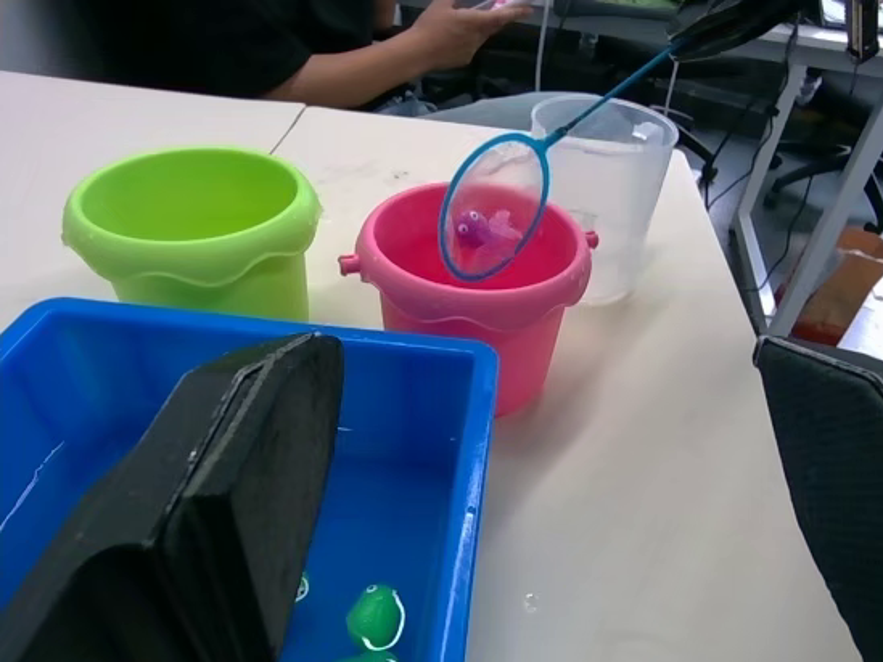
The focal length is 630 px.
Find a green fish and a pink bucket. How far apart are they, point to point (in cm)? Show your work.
Green fish: at (377, 617), depth ~ 22.1 cm
Pink bucket: at (512, 312), depth ~ 27.4 cm
Difference in the image plane ~ 12.3 cm
Depth difference = 27.4 - 22.1 = 5.3 cm
Distance = sqrt(difference in the image plane**2 + depth difference**2) = sqrt(12.3**2 + 5.3**2) = 13.4 cm
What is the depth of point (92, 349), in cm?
26.0
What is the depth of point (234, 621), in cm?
6.5
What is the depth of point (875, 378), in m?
0.073
